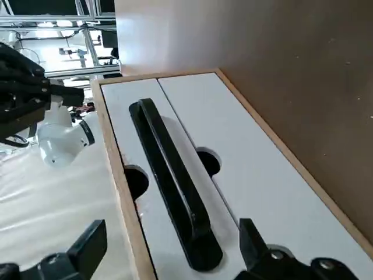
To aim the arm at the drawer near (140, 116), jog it 0.047 metres to the left and 0.070 metres up.
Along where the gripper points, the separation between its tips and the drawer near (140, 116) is 0.118 metres.
